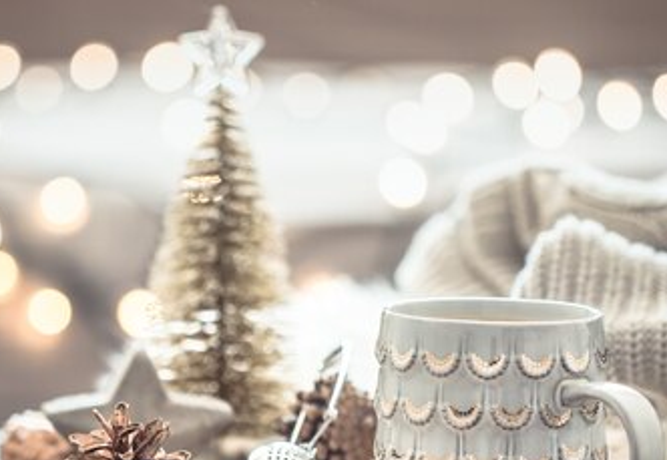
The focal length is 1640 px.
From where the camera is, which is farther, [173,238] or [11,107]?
[11,107]

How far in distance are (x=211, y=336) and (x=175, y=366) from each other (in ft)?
0.11

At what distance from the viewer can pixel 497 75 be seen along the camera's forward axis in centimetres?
179

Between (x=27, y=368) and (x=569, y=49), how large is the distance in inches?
26.5

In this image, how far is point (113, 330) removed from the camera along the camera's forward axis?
5.64 ft

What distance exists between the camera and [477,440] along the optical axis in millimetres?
813

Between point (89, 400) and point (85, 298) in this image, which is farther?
point (85, 298)

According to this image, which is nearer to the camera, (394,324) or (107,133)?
(394,324)

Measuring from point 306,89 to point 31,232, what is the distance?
338mm

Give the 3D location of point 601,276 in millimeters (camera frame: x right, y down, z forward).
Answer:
(164, 28, 1006)

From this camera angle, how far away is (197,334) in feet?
3.68

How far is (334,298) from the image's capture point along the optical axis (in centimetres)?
126

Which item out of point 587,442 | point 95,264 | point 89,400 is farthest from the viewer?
point 95,264

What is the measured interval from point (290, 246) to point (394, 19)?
268mm

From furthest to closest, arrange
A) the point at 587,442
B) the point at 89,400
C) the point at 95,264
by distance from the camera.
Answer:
the point at 95,264, the point at 89,400, the point at 587,442

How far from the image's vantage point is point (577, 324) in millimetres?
820

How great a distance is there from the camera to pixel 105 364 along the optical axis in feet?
5.69

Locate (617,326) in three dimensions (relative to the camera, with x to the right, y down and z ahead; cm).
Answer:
(17, 6, 98)

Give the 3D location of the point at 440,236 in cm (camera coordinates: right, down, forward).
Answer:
(8, 0, 117)

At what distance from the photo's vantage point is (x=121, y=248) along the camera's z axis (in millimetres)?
1712

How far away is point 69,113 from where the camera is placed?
176 cm

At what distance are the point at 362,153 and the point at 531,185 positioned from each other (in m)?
0.66

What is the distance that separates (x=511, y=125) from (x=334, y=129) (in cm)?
19
